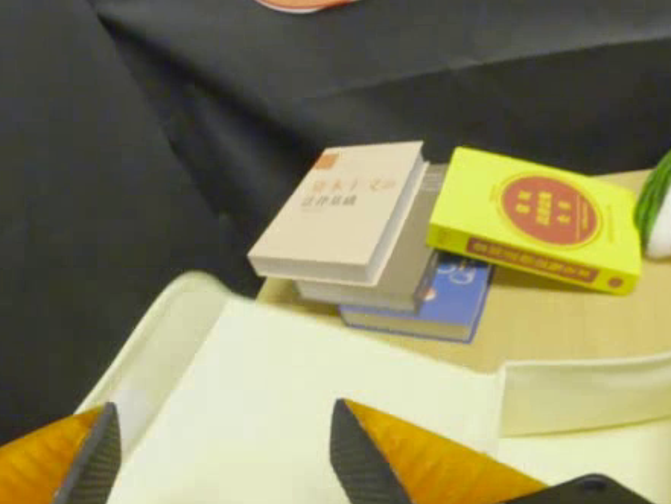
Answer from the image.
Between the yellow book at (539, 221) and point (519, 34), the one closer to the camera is the yellow book at (539, 221).
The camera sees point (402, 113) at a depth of 84.1 cm.
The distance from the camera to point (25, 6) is 63.1 cm.
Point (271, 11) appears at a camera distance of 77.1 cm.
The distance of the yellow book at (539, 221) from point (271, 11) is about 60.8 cm.
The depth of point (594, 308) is 53.6 cm.
